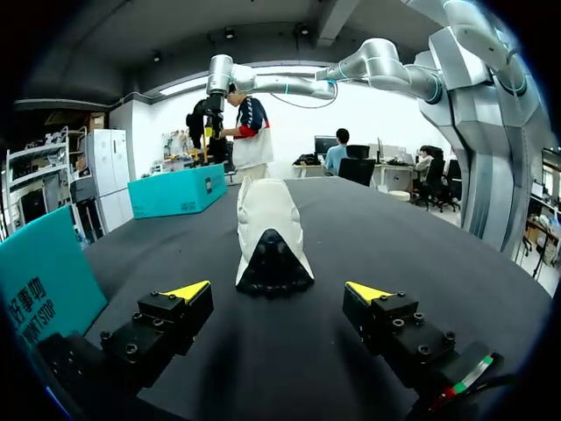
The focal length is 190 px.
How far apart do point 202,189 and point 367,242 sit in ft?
1.658

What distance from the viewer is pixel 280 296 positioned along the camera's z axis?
188 mm

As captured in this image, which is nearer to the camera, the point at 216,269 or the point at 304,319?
the point at 304,319

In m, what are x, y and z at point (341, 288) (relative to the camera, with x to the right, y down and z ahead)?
(0.071, 0.083, 0.191)

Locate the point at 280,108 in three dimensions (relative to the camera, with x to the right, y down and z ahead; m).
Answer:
(0.020, -1.912, 2.933)

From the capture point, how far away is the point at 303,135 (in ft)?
10.090

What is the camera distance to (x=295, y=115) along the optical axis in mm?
2973

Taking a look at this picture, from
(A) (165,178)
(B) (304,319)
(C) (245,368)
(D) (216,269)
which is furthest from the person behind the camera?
(A) (165,178)

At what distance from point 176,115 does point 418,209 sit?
158.72 inches

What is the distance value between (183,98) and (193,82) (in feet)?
1.868

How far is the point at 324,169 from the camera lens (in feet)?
8.531

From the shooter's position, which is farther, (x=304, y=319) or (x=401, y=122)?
(x=401, y=122)

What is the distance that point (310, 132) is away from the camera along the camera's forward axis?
3.066 m

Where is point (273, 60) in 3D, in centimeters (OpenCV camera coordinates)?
(-8.5, -263.2, 233.2)

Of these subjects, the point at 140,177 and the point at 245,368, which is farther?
the point at 140,177

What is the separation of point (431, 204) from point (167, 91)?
5.561 metres

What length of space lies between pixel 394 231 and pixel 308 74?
355.1 centimetres

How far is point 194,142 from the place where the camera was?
2.246m

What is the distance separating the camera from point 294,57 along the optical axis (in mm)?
2315

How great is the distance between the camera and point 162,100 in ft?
9.167

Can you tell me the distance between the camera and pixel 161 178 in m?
0.502

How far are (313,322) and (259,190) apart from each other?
0.136 m

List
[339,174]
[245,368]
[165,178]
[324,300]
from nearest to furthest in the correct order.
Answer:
[245,368], [324,300], [165,178], [339,174]
